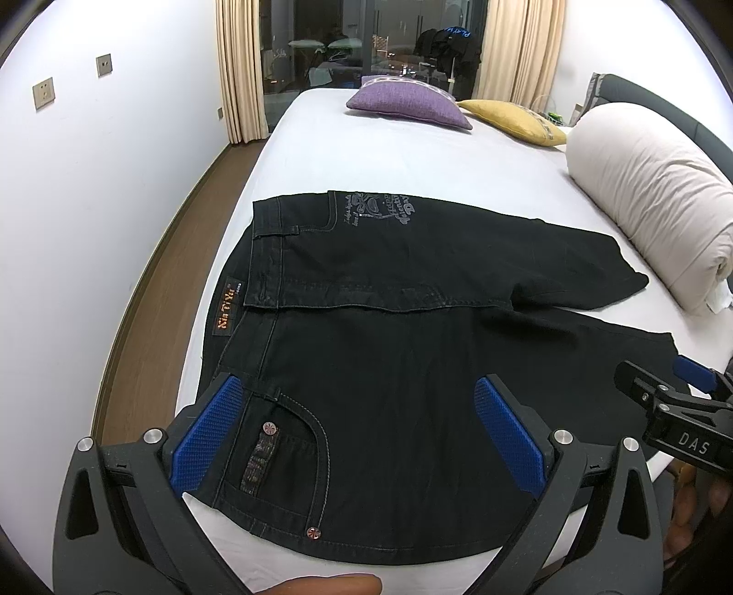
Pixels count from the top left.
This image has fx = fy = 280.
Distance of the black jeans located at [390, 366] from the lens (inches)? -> Roughly 9.2 inches
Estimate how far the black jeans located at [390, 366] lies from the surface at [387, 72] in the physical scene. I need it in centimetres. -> Roughly 319.0 centimetres
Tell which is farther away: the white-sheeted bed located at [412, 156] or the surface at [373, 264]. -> The white-sheeted bed located at [412, 156]
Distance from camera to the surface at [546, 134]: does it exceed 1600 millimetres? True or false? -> False
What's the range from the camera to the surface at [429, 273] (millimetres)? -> Roughly 314 millimetres
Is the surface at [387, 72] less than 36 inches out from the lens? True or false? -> False
